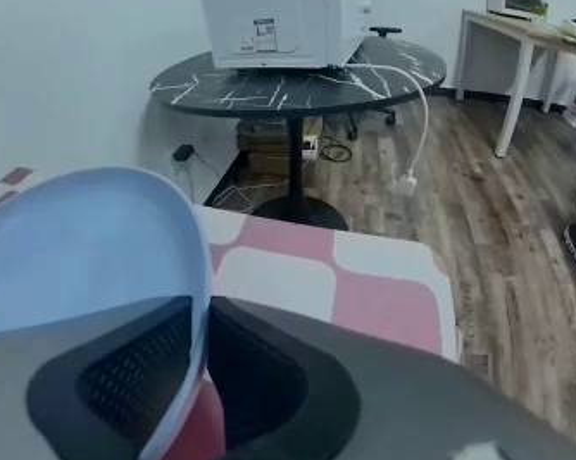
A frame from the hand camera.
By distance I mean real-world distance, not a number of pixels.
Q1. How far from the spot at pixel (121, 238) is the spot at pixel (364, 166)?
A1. About 141.8 centimeters.

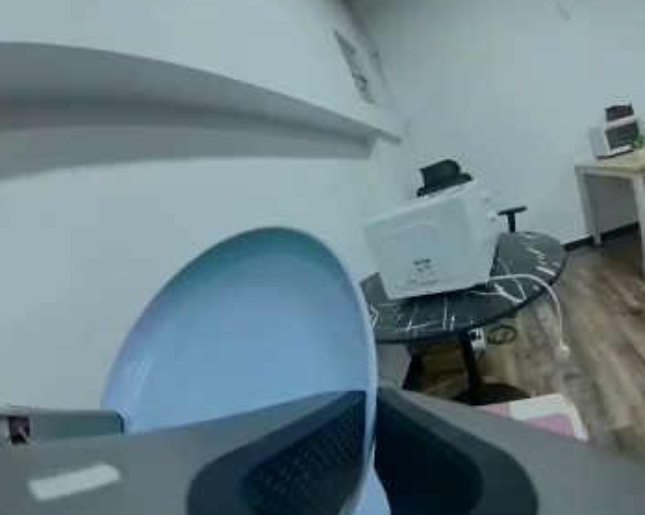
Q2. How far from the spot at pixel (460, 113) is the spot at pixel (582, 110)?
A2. About 104.4 centimeters.

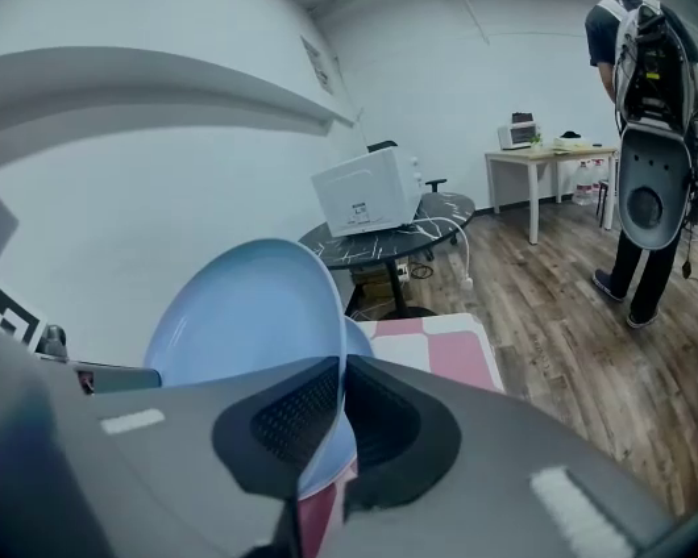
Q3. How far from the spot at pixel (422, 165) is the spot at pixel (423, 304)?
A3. About 163.6 centimeters.

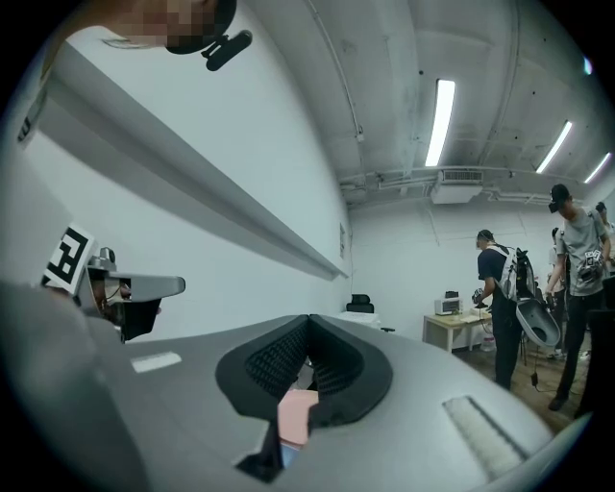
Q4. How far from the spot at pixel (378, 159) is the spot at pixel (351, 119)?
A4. About 89.7 centimeters.

